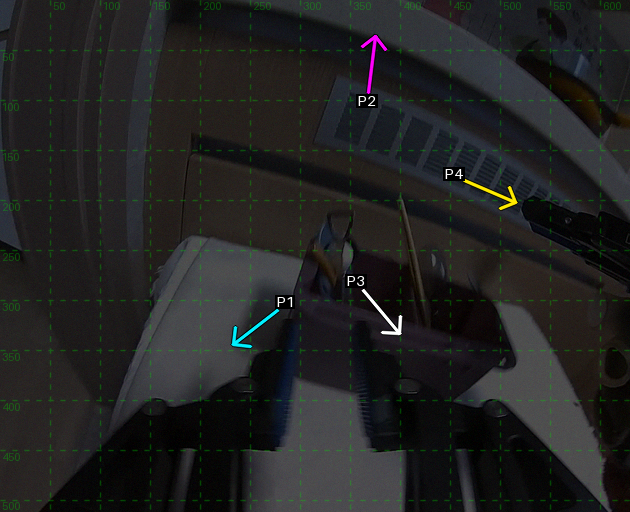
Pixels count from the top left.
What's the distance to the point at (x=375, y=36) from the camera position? approx. 22.5 centimetres
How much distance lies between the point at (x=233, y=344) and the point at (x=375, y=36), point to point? approx. 31.6 centimetres
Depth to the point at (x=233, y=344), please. approx. 25.2 centimetres
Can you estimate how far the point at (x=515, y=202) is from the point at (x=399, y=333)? approx. 30.8 centimetres
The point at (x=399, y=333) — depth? approx. 18.7 centimetres
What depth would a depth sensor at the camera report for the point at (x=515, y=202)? approx. 35.0 centimetres
